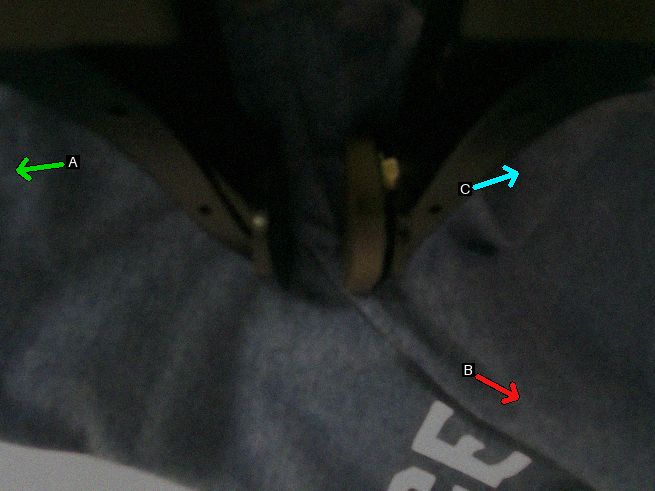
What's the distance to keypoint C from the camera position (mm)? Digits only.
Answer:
106
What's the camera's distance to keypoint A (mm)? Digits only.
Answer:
93
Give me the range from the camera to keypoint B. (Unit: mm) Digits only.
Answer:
119
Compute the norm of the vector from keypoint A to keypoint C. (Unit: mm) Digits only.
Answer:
133
